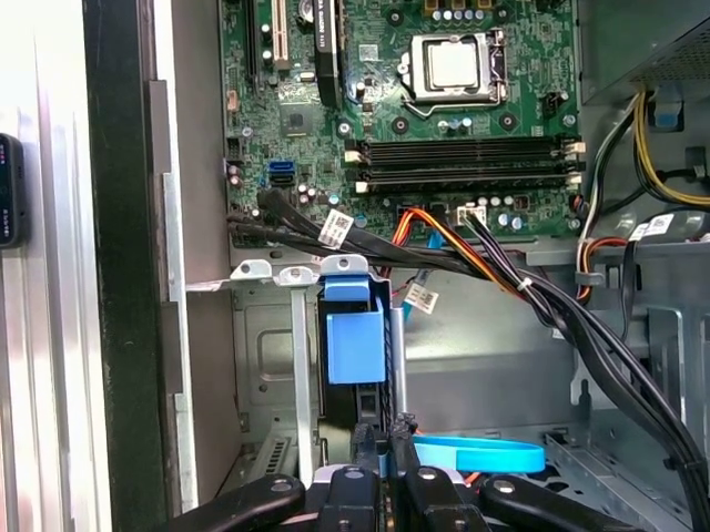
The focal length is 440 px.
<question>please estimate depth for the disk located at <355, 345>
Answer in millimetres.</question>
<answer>162 millimeters.</answer>
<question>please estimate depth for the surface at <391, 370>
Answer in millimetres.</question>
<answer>173 millimeters.</answer>
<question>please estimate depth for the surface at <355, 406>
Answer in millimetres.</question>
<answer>167 millimeters.</answer>
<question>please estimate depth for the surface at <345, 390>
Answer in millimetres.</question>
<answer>166 millimeters.</answer>
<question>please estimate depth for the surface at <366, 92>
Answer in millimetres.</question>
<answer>301 millimeters.</answer>
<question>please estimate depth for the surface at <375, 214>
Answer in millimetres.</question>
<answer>299 millimeters.</answer>
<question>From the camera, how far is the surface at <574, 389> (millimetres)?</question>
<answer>263 millimeters.</answer>
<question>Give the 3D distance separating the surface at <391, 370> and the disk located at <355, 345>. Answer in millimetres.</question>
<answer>21 millimeters.</answer>
